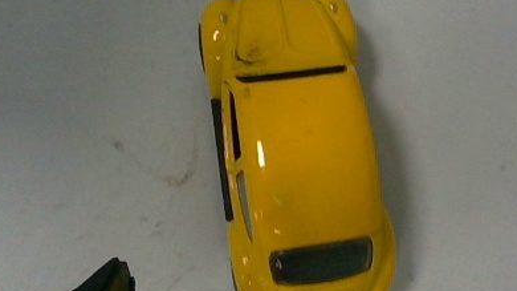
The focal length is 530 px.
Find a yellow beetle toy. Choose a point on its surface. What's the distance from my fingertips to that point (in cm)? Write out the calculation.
Where the fingertips would meet: pixel (320, 263), depth ≈ 10.0 cm
Yellow beetle toy: pixel (296, 166), depth ≈ 13.1 cm
Forward = object depth − fingertip depth = 13.1 − 10.0 = 3.1 cm
Right of the fingertips ≈ -0.4 cm
Down from the fingertips ≈ -1.7 cm
Total distance = √(forward² + right² + down²) = √(3.1² + (-0.4)² + (-1.7)²) = 3.6 cm
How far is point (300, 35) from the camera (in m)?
0.147
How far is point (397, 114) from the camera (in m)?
0.185
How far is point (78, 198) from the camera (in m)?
0.158
